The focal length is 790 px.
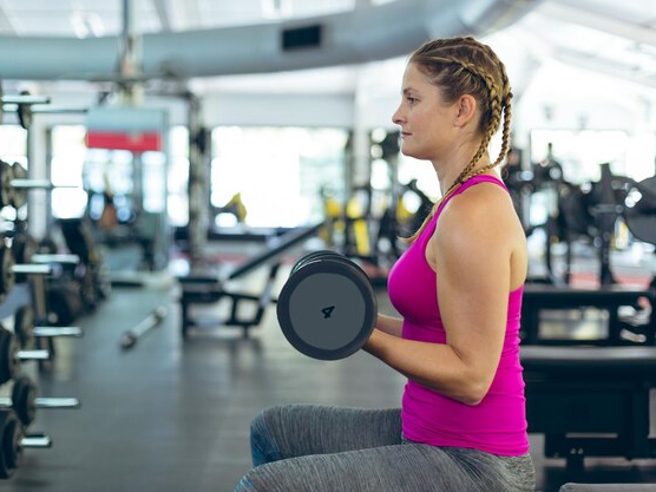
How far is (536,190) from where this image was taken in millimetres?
5668

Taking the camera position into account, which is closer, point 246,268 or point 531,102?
point 246,268

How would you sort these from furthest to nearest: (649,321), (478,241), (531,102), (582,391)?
(531,102) > (649,321) > (582,391) > (478,241)

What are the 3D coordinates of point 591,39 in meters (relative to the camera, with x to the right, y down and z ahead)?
(2.83, -2.22, 8.50)

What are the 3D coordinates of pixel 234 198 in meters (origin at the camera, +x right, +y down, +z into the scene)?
(-1.31, -0.66, 10.96)

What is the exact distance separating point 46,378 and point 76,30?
286 inches

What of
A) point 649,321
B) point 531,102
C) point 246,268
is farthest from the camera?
point 531,102

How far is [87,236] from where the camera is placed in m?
4.81

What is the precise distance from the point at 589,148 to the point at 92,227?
23.6 ft

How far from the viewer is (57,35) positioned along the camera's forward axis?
283 inches

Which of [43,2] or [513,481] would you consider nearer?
[513,481]

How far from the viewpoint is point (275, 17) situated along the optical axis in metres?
9.07

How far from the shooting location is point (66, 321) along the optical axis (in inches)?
159

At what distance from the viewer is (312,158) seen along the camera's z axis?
11.8 metres

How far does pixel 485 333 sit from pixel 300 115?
10.8m

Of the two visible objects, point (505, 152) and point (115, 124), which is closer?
point (505, 152)

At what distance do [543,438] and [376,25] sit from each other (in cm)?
413

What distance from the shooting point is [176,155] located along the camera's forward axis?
11.5 m

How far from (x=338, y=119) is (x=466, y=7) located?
6.81m

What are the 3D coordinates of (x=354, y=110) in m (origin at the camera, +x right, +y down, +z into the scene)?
(0.39, -1.97, 11.47)

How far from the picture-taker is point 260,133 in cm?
1172

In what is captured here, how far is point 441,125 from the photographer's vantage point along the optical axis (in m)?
1.00

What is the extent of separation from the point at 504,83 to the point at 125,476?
1661 millimetres
